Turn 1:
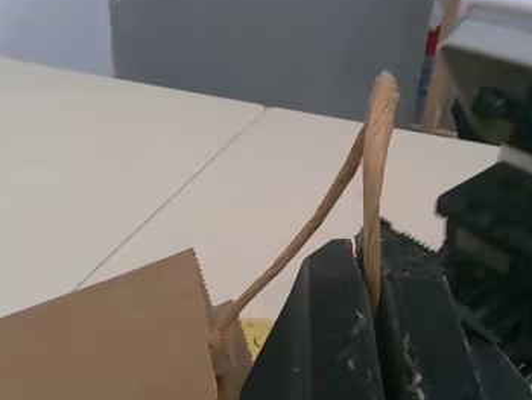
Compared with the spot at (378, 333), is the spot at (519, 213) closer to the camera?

no

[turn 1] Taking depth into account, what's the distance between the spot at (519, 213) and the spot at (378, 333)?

about 102 millimeters

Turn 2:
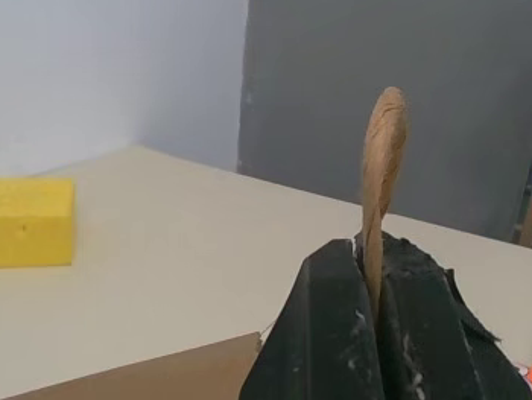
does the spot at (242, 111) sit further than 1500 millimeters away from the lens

no

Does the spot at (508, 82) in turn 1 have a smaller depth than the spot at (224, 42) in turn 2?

yes

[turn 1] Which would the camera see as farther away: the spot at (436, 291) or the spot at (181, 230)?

the spot at (181, 230)

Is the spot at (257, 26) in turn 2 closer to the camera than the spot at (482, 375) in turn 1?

no

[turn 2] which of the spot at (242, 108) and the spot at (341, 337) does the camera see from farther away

the spot at (242, 108)

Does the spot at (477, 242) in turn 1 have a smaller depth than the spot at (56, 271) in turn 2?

yes

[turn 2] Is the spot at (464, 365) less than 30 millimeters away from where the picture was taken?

no

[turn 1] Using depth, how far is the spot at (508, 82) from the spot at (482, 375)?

about 87 millimeters

